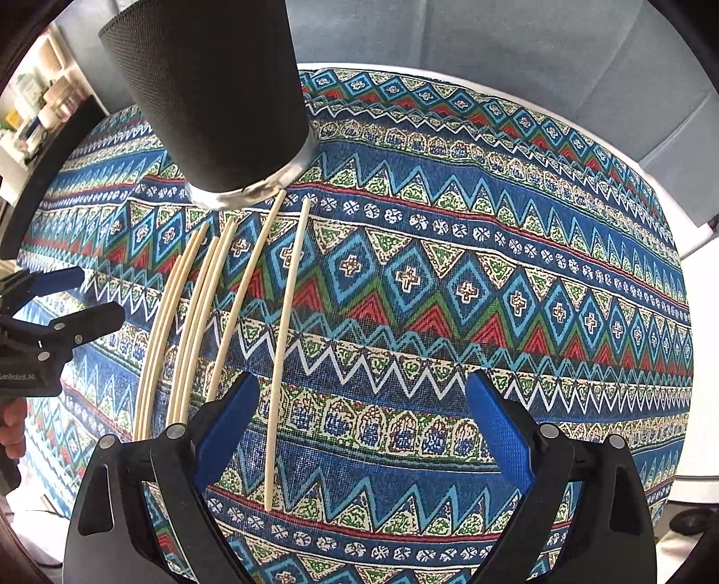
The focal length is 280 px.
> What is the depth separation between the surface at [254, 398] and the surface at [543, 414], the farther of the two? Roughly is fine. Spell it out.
Three centimetres
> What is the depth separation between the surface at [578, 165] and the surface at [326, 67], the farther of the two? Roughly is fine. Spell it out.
Four centimetres
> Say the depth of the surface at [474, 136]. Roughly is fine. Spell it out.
Twenty centimetres
